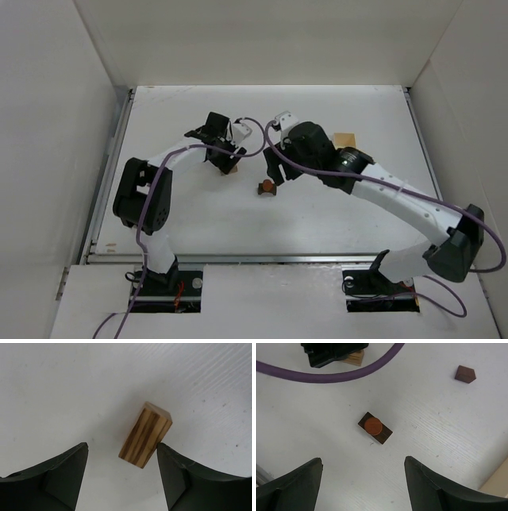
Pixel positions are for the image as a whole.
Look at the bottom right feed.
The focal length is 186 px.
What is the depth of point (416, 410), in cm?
35.5
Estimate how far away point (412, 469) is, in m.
0.123
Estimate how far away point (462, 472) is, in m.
0.345
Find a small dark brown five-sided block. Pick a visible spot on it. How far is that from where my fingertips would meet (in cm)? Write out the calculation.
Where the fingertips would meet: at (363, 461), depth ≈ 14.9 cm
Small dark brown five-sided block: at (465, 374), depth ≈ 32.5 cm
Forward = object depth - fingertip depth = 32.5 - 14.9 = 17.6 cm
Right of the fingertips ≈ 17.6 cm
Down from the fingertips ≈ -13.0 cm
Total distance = sqrt(forward^2 + right^2 + down^2) = sqrt(17.6^2 + 17.6^2 + (-13.0)^2) = 28.1 cm
